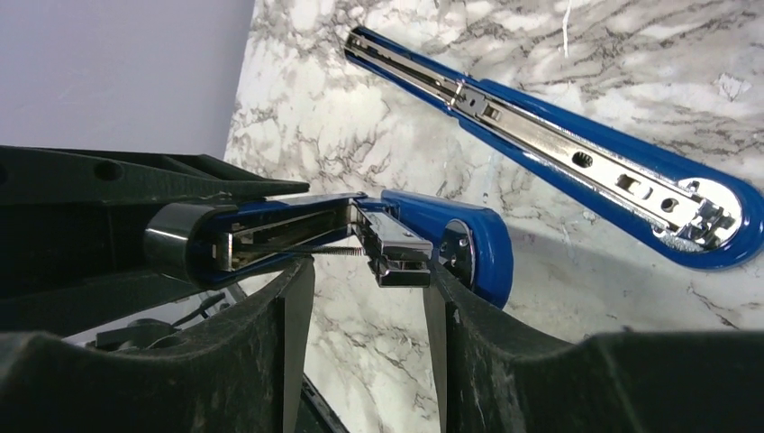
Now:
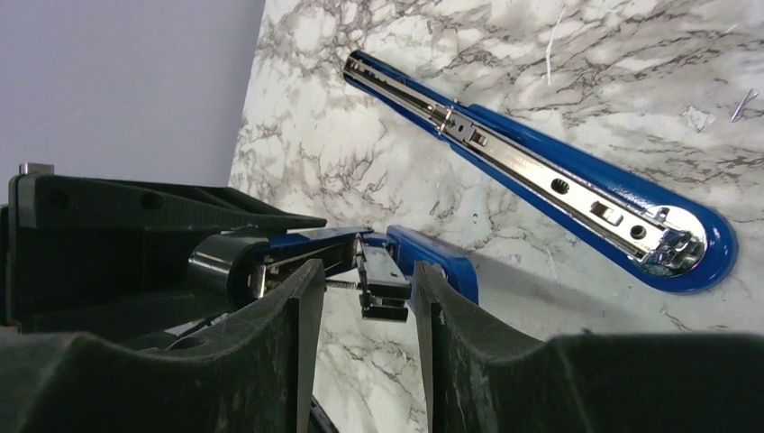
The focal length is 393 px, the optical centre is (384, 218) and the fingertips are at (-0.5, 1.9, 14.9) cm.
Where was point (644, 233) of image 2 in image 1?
[676, 205]
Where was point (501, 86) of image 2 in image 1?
[513, 59]
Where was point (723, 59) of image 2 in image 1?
[760, 23]
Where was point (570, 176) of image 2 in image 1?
[594, 148]
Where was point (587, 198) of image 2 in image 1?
[613, 171]
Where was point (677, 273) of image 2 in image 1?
[707, 249]
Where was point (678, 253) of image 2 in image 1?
[710, 227]
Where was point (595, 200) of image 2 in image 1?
[621, 173]
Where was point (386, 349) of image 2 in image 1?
[390, 335]
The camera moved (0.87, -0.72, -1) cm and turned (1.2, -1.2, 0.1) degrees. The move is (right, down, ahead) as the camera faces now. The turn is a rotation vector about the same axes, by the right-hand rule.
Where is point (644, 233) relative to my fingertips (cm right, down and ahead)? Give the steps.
Match in image 1: (676, 205)
Lens distortion: small
With the camera's turn undone = (676, 205) rotated by (-1.2, 1.2, -0.1) degrees = (689, 213)
Disparity in x = 689 - 644 = 45 px
Pixels from centre = 689 - 384 = 305 px
Depth = (focal length · move right - pixels from centre · move ahead) / disparity = (393 · 0.87 - 305 · (-1)) / 45 = (341.91 - (-305)) / 45 = 646.91 / 45 = 14.4 cm
Right of the camera ≈ 9.7 cm
Down from the camera ≈ 0.5 cm
From the fingertips = (right, down, depth) - fingertips = (9.7, 0.5, 14.4) - (-0.5, 1.9, 14.9) = (10.2, -1.4, -0.5) cm
Between the fingers? no
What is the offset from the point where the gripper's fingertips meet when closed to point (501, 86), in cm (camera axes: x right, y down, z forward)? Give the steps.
Match in image 1: (513, 59)
Lens distortion: small
With the camera's turn undone = (513, 59) rotated by (-1.2, 1.2, -0.1) degrees = (521, 67)
Disparity in x = 521 - 501 = 20 px
Pixels from centre = 521 - 384 = 137 px
Depth = (focal length · move right - pixels from centre · move ahead) / disparity = (393 · 0.87 - 137 · (-1)) / 20 = (341.91 - (-137)) / 20 = 478.91 / 20 = 23.9 cm
Right of the camera = (x - centre x) · depth / focal length = (501 - 384) · 23.9 / 393 = 7.1 cm
Down from the camera = (y - centre y) · depth / focal length = (86 - 218) · 23.9 / 393 = -8.0 cm
From the fingertips = (right, down, depth) - fingertips = (7.1, -8.0, 23.9) - (-0.5, 1.9, 14.9) = (7.6, -9.9, 9.0) cm
Between the fingers? no
